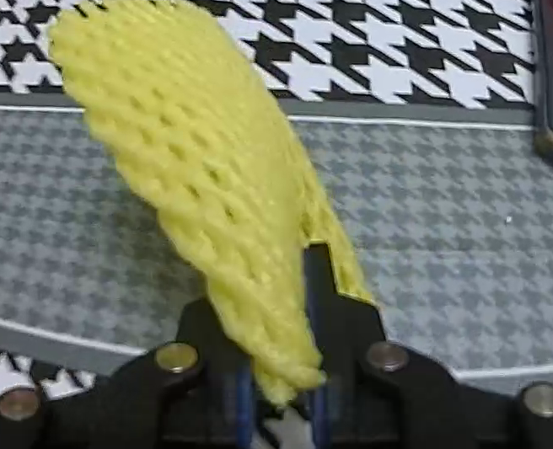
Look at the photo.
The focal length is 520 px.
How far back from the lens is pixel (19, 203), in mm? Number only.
195
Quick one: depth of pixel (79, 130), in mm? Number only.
215
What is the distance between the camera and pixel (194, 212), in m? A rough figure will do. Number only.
0.09
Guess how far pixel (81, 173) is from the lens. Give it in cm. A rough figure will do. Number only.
20
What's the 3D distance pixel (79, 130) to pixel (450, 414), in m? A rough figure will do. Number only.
0.20
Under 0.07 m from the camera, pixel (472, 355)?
no
